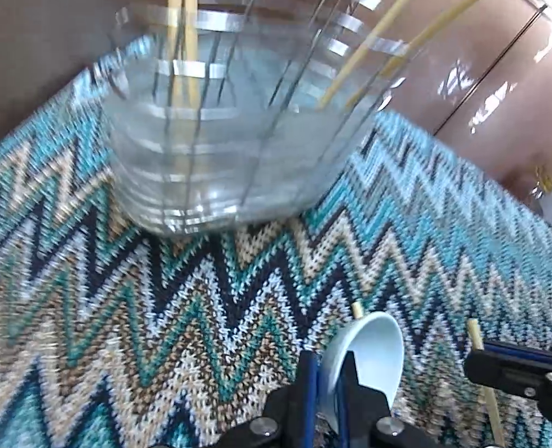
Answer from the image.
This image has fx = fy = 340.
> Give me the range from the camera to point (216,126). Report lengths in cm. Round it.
The depth is 11 centimetres.
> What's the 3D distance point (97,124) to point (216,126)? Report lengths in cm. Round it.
Approximately 15 centimetres.
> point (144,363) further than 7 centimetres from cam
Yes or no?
yes
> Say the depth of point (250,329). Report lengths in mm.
Roughly 160 millimetres from the viewpoint.
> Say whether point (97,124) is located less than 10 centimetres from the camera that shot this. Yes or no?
no
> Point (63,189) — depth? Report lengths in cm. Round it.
About 17 centimetres.
